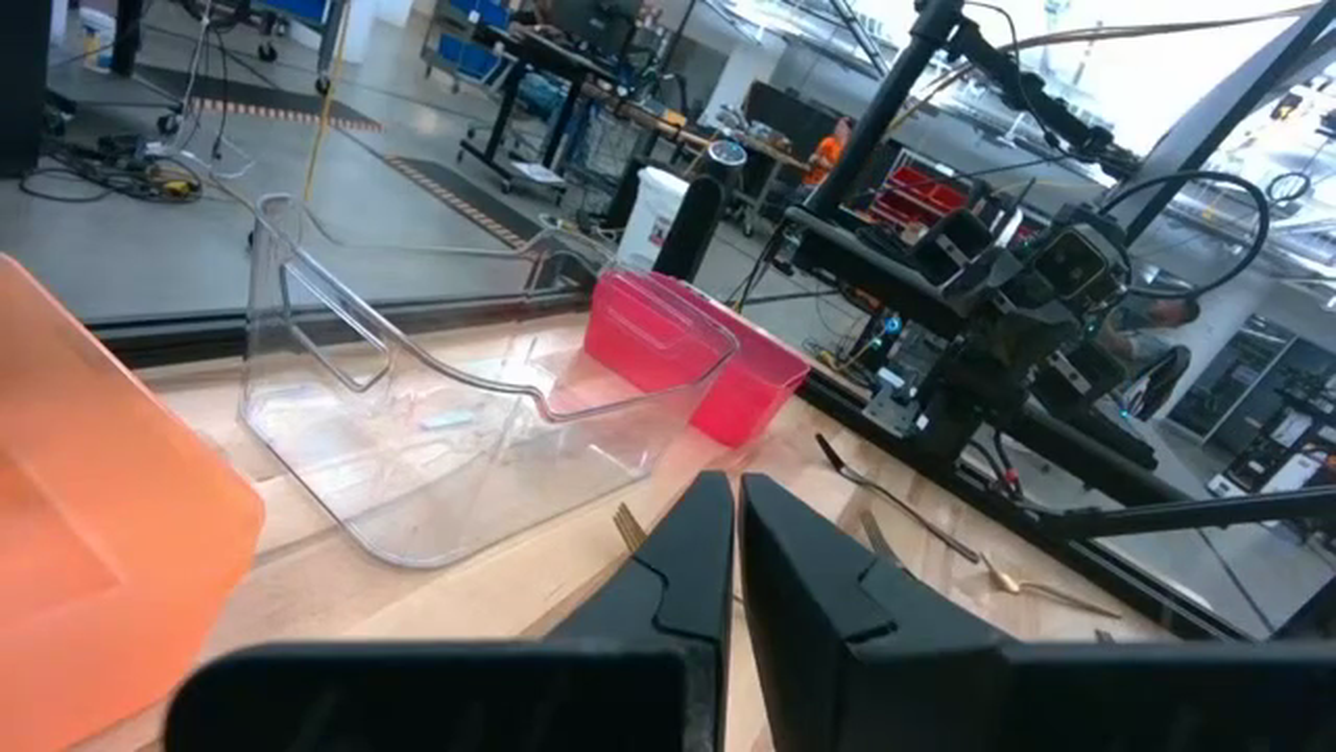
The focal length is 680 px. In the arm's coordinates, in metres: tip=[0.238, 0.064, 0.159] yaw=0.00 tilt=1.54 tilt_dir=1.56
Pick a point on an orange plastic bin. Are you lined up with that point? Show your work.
Orange plastic bin: at (132, 514)
Spot straight below the gripper: below the image
Error right in the image ≈ -0.146 m
Error up in the image ≈ 0.101 m
Image right, in the arm's axes = (cos(yaw), sin(yaw)) = (cos(0.00), sin(0.00)) = (1.000, 0.000)
Image up, in the arm's axes = (-sin(yaw), cos(yaw)) = (0.000, 1.000)
Move = error right × image right + error up × image up = -0.146 × (1.000, 0.000) + 0.101 × (0.000, 1.000) = (-0.146, 0.101) m
New position = tip + move = (0.238, 0.064) + (-0.146, 0.101) = (0.092, 0.165) m
Distance to move = √((-0.146)² + 0.101²) = 0.178 m
Lined up (within 0.02 m)? 0.178 ≥ 0.02, so no
